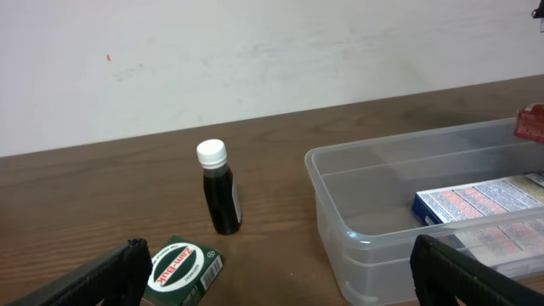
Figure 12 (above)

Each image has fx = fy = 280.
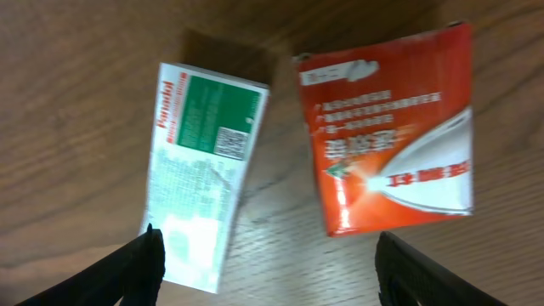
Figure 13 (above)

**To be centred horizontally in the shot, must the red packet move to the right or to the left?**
left

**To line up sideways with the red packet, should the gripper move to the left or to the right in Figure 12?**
right

